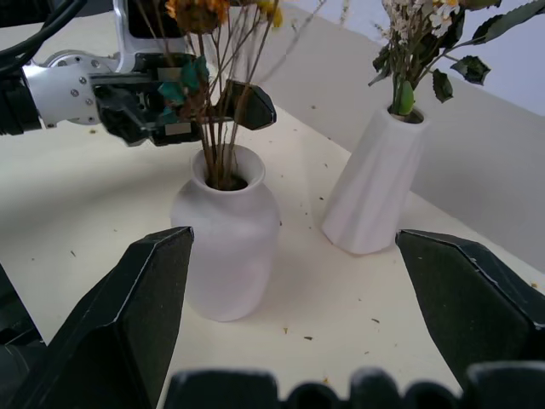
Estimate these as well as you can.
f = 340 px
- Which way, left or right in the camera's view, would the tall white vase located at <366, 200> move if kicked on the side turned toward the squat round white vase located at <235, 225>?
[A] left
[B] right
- B
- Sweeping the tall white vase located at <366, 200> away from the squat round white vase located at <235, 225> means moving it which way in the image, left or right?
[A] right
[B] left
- A
